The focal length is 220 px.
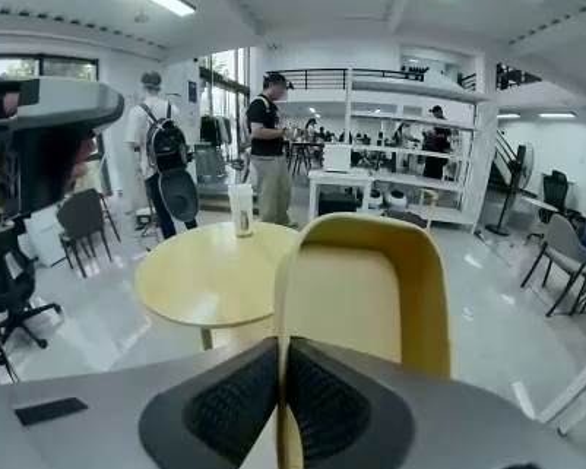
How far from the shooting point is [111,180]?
2787 mm

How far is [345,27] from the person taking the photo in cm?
242.5

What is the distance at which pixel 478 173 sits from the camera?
2.728m

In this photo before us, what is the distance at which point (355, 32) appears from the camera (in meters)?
2.455

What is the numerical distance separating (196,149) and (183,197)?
3.042 metres

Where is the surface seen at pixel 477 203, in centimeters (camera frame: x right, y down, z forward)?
(276.3, -43.7, 273.4)

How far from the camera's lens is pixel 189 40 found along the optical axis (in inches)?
105.71

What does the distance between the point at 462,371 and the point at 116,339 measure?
2.111 metres

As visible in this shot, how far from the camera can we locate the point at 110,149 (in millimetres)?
2540

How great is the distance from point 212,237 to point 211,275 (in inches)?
9.99

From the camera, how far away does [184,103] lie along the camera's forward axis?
3800 mm

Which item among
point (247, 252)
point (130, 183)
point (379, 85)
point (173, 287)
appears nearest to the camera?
point (173, 287)

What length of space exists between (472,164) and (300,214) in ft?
9.259

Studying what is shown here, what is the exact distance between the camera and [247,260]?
2.268 feet

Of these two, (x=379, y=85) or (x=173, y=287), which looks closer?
(x=173, y=287)

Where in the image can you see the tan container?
(368, 288)

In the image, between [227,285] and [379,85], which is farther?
[379,85]

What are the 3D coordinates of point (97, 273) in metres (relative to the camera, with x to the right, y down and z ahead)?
(-1.925, 0.407, 1.713)
